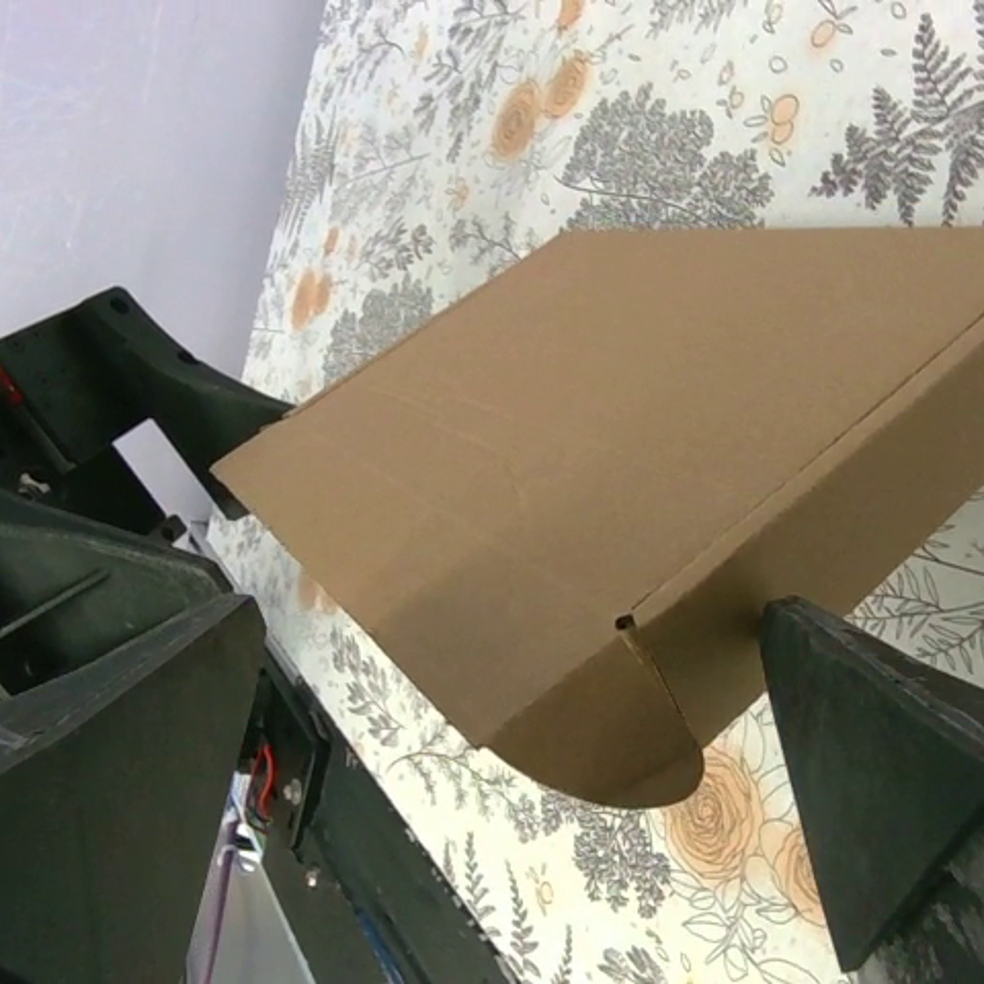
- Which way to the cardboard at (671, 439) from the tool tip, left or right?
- Right.
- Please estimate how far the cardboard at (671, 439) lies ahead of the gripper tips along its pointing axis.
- About 1.7 in.
